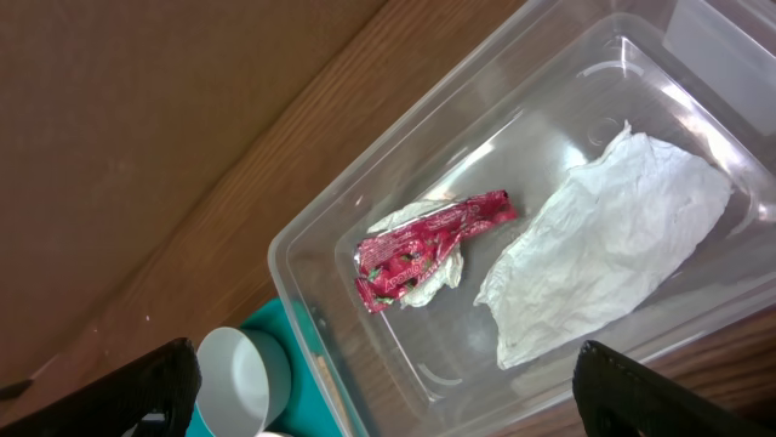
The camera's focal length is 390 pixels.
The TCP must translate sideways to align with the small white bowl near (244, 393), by 6.5in left.
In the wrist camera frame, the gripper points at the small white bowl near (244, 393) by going down.
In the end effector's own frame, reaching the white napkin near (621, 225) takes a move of 6.3in right, 1.7in down and 6.6in forward.
